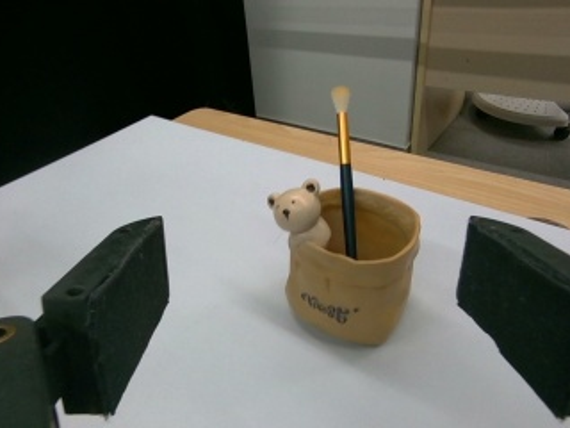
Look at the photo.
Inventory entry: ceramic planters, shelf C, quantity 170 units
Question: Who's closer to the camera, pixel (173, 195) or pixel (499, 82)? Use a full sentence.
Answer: The nearer to the camera, of pixel (173, 195) and pixel (499, 82), is pixel (173, 195).

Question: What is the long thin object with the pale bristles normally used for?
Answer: It is a brush, normally used for applying makeup or paint.

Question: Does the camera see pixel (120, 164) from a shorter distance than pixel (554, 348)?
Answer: No.

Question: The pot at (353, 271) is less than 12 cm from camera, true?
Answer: No.

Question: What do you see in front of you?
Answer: A tan pot with a small bear figure on its rim and a brush standing in it sits on a white surface, between two dark gripper fingers.

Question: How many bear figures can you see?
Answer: One

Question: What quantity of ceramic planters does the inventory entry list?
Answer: 170 units

